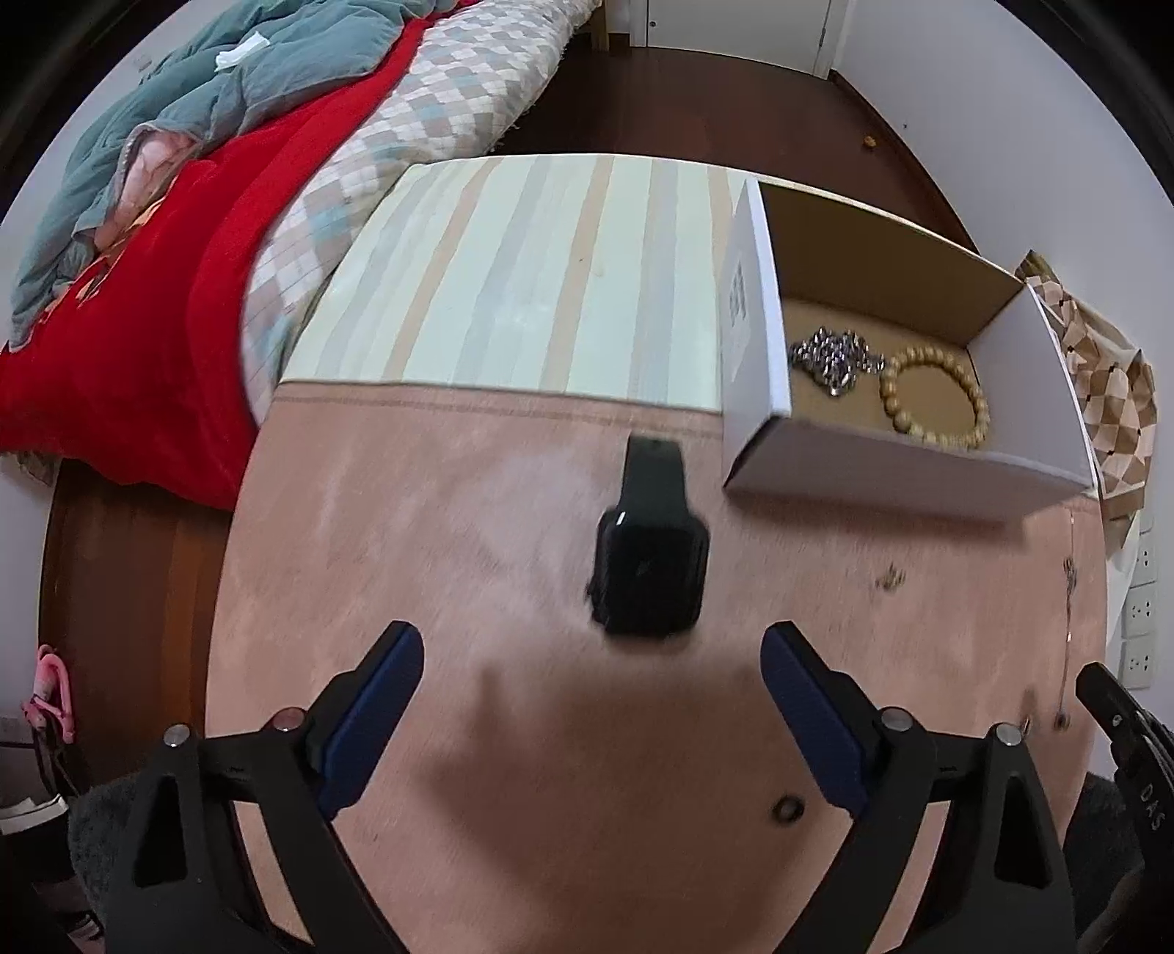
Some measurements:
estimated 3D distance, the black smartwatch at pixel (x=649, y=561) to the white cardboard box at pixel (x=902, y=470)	0.099 metres
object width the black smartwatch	0.033 metres
